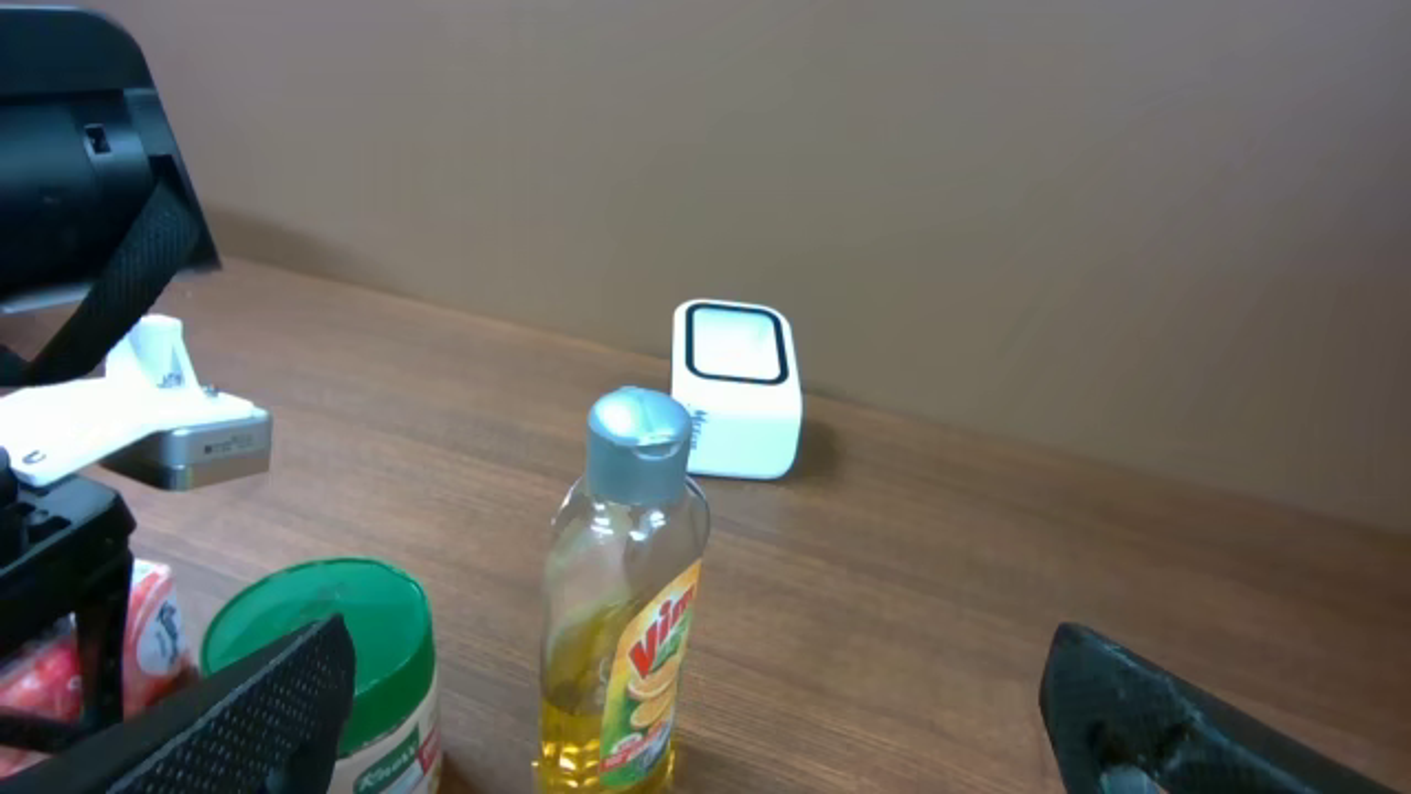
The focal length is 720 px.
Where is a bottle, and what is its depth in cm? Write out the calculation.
Position in the image: (633, 514)
Opposite edges: (545, 583), (693, 606)
Span in pixels = √((693 − 545)² + (606 − 583)²) = 150 px
True span ≈ 4.7 cm
Distance from the camera = focal length × true span / span in pixels = 720 × 4.7 / 150 = 22.6 cm
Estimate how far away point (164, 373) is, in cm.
25.6
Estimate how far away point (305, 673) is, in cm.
8.3
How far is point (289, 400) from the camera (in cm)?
51.6
